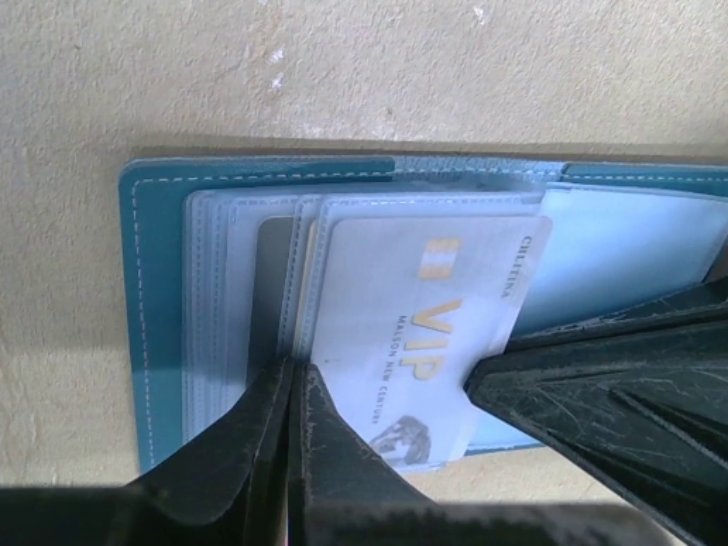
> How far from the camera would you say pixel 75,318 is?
~13.7 centimeters
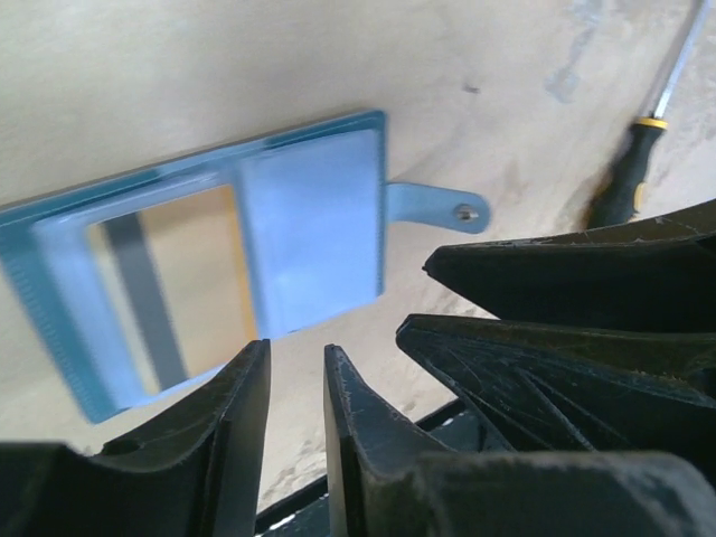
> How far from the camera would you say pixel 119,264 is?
~16.7 centimeters
